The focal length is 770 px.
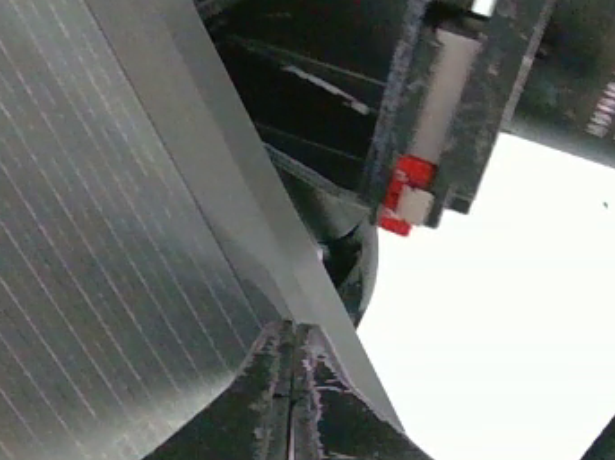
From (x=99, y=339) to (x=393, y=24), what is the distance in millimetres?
98

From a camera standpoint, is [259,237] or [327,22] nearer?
[259,237]

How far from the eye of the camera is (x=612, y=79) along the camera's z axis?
0.508 ft

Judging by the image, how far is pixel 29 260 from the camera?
12.6cm

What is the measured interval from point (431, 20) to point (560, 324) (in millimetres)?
214

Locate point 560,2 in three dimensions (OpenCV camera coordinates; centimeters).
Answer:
(5.0, -4.5, 15.3)

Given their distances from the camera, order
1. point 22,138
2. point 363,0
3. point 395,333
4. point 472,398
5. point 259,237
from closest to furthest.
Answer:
point 22,138 < point 259,237 < point 363,0 < point 395,333 < point 472,398

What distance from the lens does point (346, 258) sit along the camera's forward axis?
235 mm

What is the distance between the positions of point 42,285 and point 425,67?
86 millimetres

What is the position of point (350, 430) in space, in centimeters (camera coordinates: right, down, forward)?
(0.5, 2.4, 9.0)

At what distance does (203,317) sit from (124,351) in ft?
0.051

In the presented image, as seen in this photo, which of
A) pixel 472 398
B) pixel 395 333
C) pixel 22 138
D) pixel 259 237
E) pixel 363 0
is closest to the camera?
pixel 22 138

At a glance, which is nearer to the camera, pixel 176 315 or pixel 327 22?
pixel 176 315

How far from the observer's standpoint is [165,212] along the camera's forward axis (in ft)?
0.445

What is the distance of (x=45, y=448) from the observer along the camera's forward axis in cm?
13.1

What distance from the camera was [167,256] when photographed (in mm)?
137

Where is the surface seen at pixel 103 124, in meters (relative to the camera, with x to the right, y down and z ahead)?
(-0.034, -0.018, 0.128)

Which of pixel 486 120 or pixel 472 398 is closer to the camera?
pixel 486 120

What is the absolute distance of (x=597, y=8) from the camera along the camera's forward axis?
0.152 meters

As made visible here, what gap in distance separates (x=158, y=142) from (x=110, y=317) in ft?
0.104

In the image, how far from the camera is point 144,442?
139 millimetres

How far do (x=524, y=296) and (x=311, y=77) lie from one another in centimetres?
16.9

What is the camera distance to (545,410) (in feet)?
1.109
